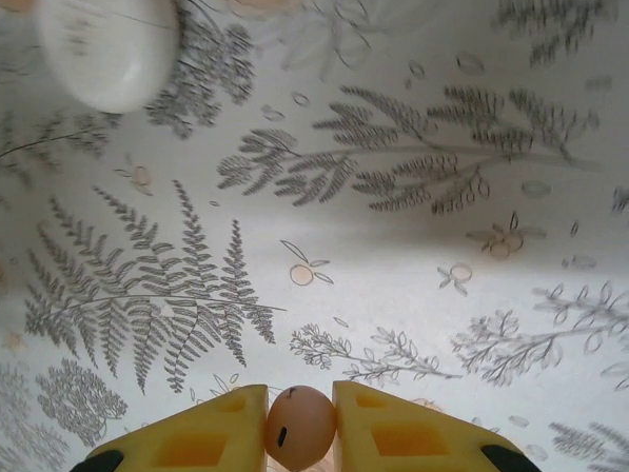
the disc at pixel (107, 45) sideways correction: Left: 0.057 m.
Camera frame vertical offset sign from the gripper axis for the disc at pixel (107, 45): Up.
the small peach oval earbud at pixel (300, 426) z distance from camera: 0.079 m.
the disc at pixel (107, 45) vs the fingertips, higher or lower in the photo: Higher.
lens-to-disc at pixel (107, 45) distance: 0.123 m.
